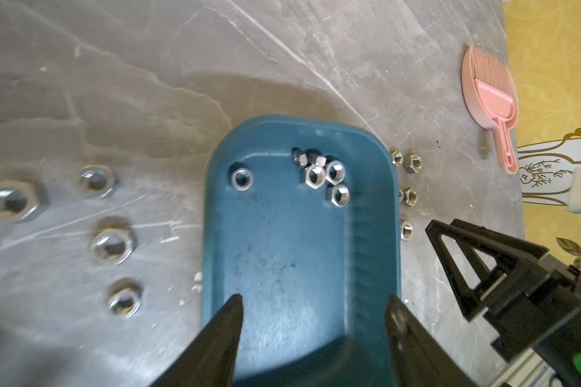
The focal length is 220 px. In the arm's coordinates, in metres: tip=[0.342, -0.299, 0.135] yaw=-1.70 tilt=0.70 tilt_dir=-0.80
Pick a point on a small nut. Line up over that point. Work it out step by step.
Small nut: pixel (412, 164)
Where the gripper would land: (247, 247)
Error right in the image ≈ 0.213 m
Error up in the image ≈ 0.081 m
Image right, in the arm's axes = (cos(yaw), sin(yaw)) = (cos(-1.70), sin(-1.70)) = (-0.129, -0.992)
Image up, in the arm's axes = (-sin(yaw), cos(yaw)) = (0.992, -0.129)
Move = error right · image right + error up · image up = 0.213 · (-0.129, -0.992) + 0.081 · (0.992, -0.129) = (0.053, -0.222) m
Target = tip + move = (0.342, -0.299) + (0.053, -0.222) = (0.395, -0.521) m
Length of the move = √(0.053² + (-0.222)²) = 0.228 m
Lined up before moving (within 0.02 m)? 0.228 ≥ 0.02, so no
